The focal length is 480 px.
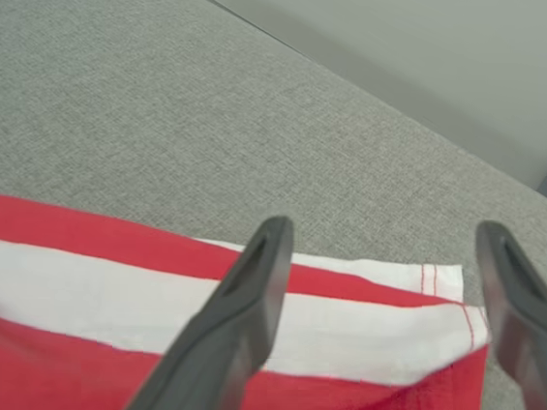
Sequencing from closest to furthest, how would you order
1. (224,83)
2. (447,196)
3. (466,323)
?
1. (466,323)
2. (447,196)
3. (224,83)

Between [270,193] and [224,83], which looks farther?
[224,83]

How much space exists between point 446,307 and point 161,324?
0.348 ft

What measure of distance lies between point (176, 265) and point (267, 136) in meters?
0.087

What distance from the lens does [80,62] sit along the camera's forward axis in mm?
287

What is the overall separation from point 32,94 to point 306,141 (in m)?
0.138

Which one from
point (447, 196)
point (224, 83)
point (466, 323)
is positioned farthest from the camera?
point (224, 83)

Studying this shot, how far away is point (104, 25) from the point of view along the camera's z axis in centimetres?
31.0

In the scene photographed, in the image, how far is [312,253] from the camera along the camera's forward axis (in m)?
0.205

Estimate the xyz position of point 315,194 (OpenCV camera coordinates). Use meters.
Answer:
(0.020, -0.005, 0.227)

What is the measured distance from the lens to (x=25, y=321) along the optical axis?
18.6 centimetres

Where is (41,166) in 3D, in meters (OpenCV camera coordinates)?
(-0.100, -0.017, 0.238)

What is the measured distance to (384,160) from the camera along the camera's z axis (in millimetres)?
242

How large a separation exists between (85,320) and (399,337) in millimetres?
111

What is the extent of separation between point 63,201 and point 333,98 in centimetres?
13.8

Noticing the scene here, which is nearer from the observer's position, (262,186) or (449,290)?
(449,290)

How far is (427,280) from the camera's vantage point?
0.190 metres

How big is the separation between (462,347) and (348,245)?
6.6 centimetres

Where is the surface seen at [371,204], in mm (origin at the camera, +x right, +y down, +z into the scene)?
(46, -1, 223)

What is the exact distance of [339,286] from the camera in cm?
18.9

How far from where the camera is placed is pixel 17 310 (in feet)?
0.617

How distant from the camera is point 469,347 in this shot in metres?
0.166

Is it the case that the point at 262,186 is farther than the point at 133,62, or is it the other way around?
the point at 133,62
